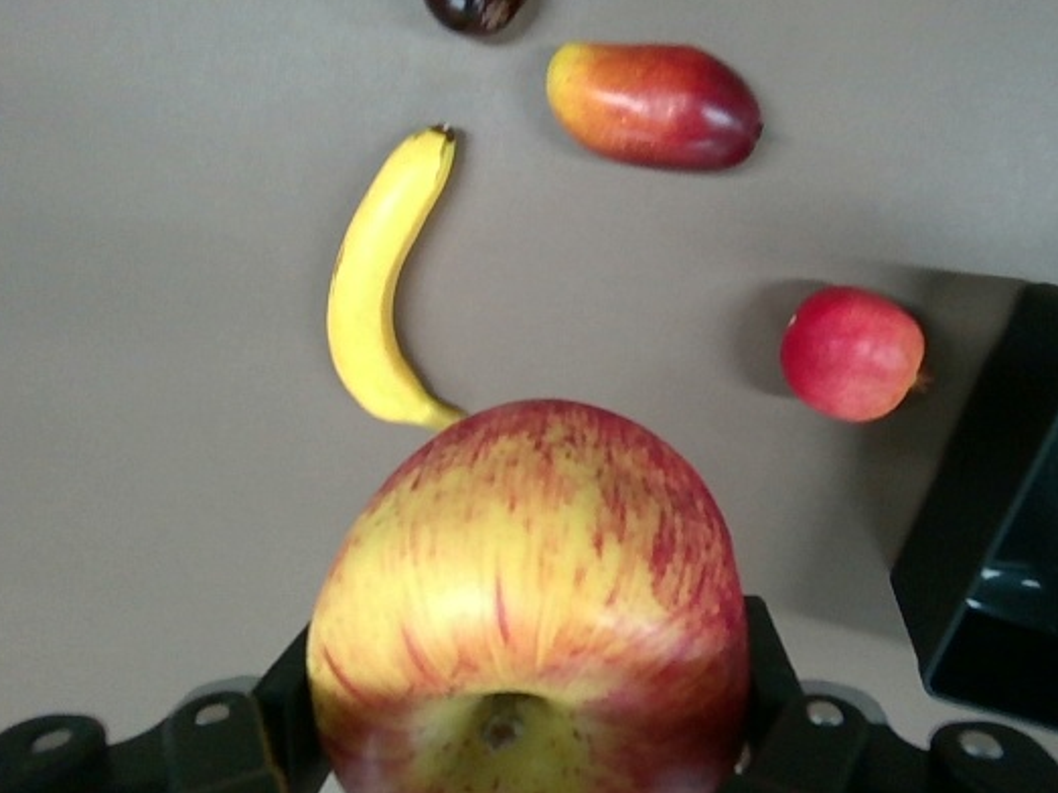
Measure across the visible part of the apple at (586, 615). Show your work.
True span ≈ 6.6 cm
Opposite edges: (313, 615), (744, 615)
Span in the image = 744 - 313 = 431 px
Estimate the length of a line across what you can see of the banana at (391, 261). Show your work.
True span ≈ 16.1 cm
Opposite edges: (388, 158), (396, 419)
Span in the image = √((396 - 388)² + (419 - 158)²) = 261 px
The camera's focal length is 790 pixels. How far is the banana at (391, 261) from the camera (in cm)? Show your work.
Distance = focal length × true span / span in the image = 790 × 16.1 / 261 = 48.7 cm
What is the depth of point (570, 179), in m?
0.48
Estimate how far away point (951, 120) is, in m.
0.46
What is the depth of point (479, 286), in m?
0.50
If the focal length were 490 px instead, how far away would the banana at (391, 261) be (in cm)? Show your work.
Distance = focal length × true span / span in the image = 490 × 16.1 / 261 = 30.2 cm
